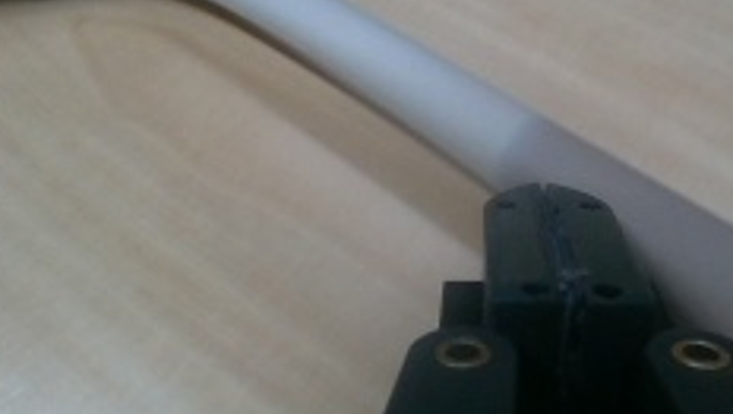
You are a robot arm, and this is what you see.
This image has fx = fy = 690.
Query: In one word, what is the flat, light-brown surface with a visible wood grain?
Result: Tabletop
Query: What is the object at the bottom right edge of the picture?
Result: A black robotic gripper
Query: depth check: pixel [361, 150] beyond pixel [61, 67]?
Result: No
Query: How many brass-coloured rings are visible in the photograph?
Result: There are two brass-coloured rings visible.
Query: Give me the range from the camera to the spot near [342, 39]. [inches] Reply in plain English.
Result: Depth: 5.5 inches.
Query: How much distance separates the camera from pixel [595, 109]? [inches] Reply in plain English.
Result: It's 5.1 inches away.
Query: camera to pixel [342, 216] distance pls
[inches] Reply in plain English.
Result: It's roughly 5.0 inches from the lens.
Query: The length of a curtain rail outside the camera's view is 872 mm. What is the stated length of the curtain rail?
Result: The stated length of the curtain rail is 872 mm.
